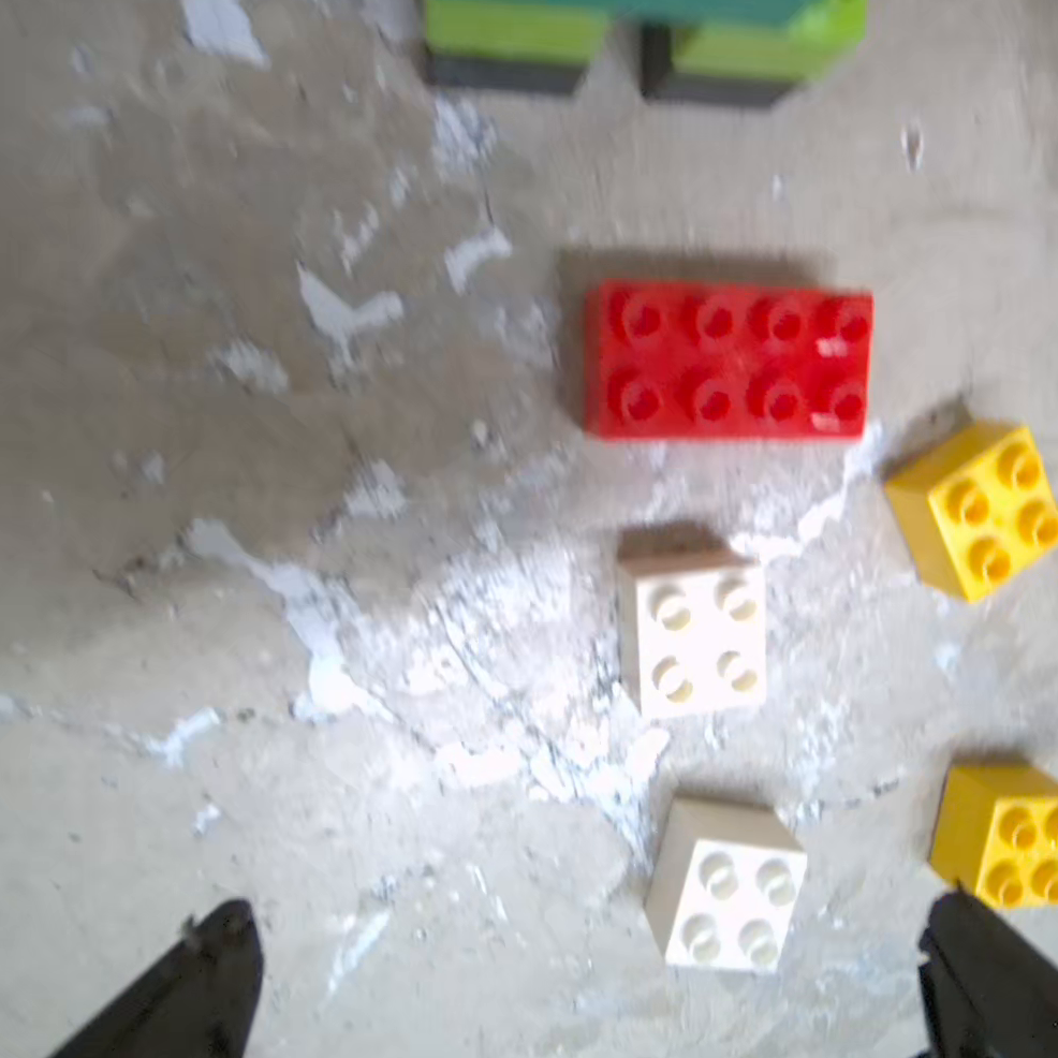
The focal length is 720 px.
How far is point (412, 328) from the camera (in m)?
0.16
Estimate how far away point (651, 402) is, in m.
0.15
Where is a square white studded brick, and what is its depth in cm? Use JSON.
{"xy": [734, 863], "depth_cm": 18.1}
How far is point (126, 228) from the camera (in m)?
0.14
